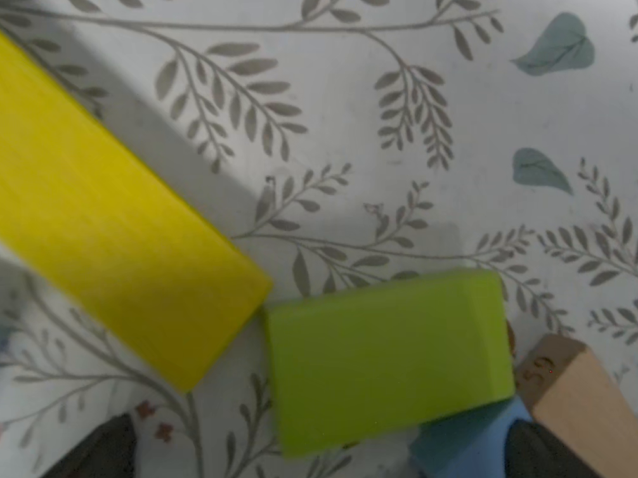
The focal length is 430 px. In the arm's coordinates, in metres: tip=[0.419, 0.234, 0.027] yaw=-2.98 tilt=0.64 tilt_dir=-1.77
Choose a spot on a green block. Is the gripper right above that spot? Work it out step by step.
Green block: at (389, 357)
Spot straight below the gripper: (329, 445)
Gap right in the picture ≈ 0.015 m
Gap up in the picture ≈ 0.018 m
Picture right, in the arm's axes = (cos(yaw), sin(yaw)) = (cos(-2.98), sin(-2.98)) = (-0.987, -0.161)
Picture up, in the arm's axes = (-sin(yaw), cos(yaw)) = (0.161, -0.987)
Move = gap right × picture right + gap up × picture up = 0.015 × (-0.987, -0.161) + 0.018 × (0.161, -0.987) = (-0.012, -0.020) m
Target = tip + move = (0.419, 0.234) + (-0.012, -0.020) = (0.407, 0.214) m
Length of the move = √((-0.012)² + (-0.020)²) = 0.023 m
Lined up (within 0.02 m)? 0.023 ≥ 0.02, so no
